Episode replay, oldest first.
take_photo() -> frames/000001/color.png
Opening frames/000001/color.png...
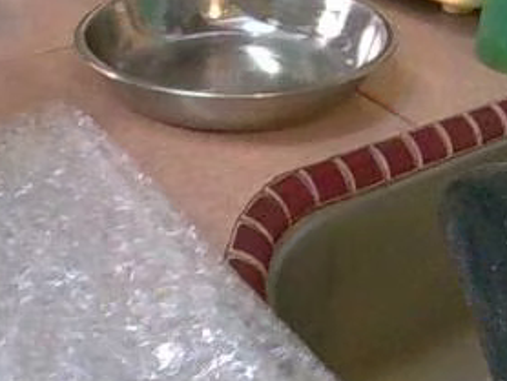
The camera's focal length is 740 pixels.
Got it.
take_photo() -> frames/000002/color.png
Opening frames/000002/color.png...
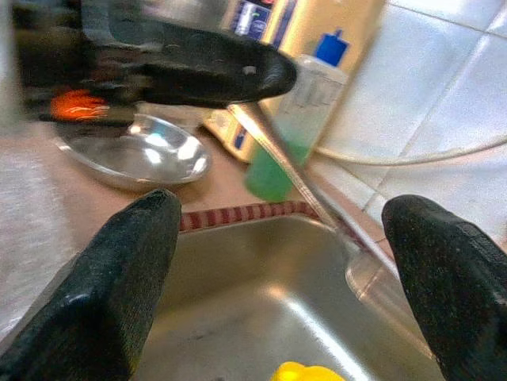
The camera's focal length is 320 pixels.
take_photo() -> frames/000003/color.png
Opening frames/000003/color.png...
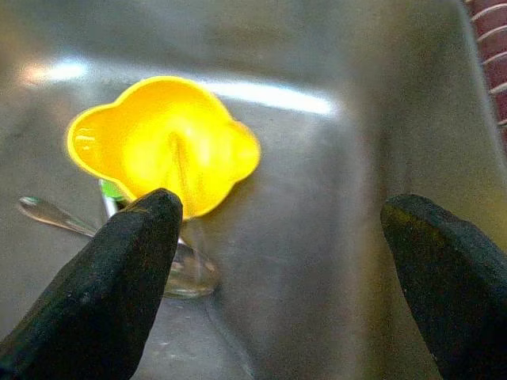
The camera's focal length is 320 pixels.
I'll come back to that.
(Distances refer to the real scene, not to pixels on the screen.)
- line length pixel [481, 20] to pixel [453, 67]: 28 millimetres
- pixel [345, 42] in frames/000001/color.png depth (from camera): 385 millimetres
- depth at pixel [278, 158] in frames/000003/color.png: 241 millimetres
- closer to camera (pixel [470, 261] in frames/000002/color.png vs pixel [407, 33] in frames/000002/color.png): Pixel [470, 261] in frames/000002/color.png
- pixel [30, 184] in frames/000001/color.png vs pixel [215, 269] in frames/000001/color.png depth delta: 42 millimetres
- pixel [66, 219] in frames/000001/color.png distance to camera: 251 millimetres
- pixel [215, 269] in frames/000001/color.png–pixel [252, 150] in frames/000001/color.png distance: 108 millimetres
